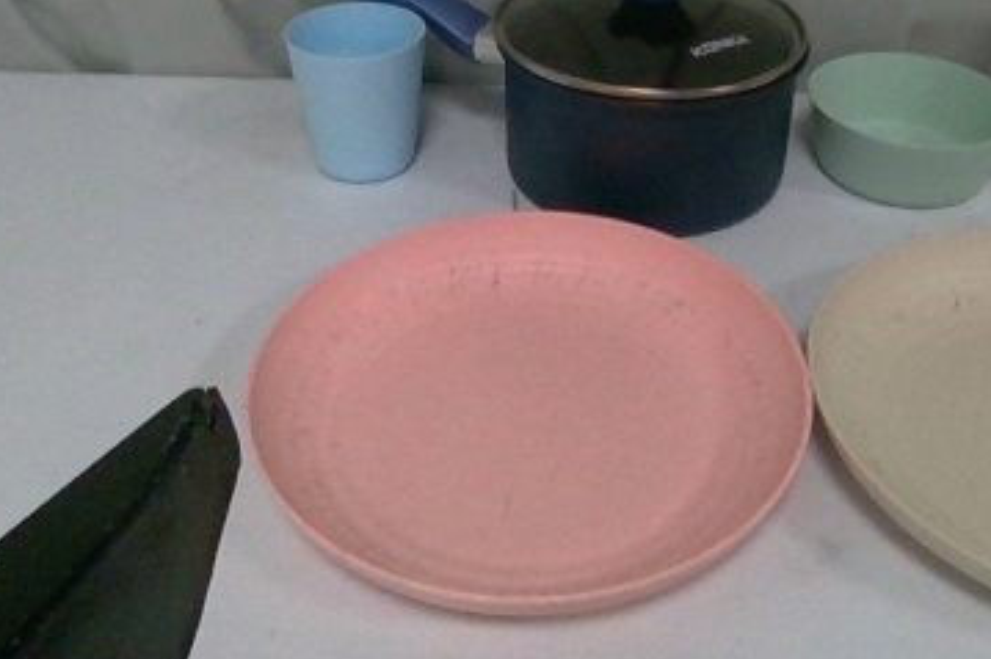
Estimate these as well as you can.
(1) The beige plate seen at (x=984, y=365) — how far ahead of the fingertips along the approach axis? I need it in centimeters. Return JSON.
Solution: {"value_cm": 30.3}
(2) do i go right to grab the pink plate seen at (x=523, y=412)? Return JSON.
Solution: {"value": false}
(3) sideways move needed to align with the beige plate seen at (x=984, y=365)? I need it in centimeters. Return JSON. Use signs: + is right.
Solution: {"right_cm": 18.2}
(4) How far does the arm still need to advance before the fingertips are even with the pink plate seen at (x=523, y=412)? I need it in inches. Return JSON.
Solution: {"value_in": 10.7}
